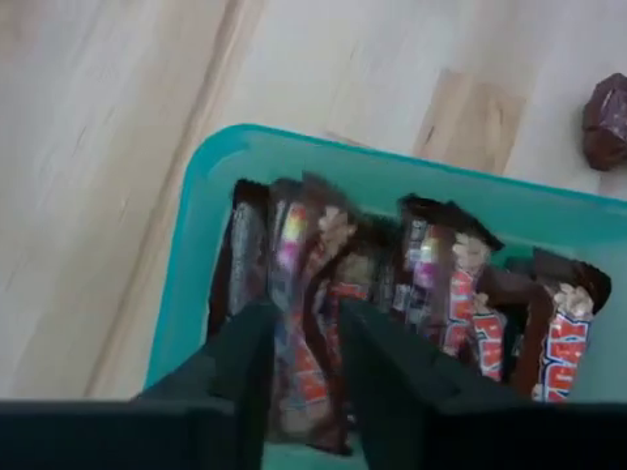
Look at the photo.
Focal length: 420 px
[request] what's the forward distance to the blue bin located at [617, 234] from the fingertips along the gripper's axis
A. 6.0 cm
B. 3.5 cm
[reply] A. 6.0 cm
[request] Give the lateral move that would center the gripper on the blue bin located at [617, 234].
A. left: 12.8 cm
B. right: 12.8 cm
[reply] B. right: 12.8 cm
